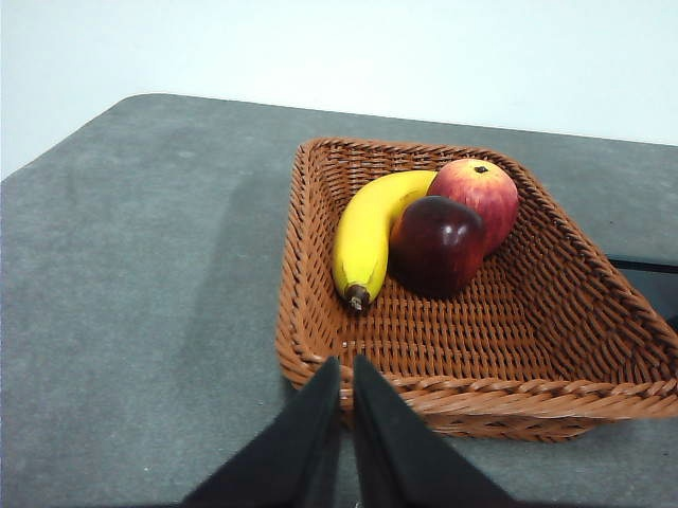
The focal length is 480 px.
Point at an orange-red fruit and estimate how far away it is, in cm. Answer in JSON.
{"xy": [477, 191], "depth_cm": 33.9}
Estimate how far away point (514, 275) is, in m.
0.35
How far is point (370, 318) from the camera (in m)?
0.30
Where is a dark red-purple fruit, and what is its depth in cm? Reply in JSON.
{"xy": [436, 242], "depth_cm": 30.0}
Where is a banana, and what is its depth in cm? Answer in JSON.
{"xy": [364, 232], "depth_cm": 31.6}
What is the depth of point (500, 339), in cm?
30.1
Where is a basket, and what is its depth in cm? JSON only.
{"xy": [594, 329], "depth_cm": 27.1}
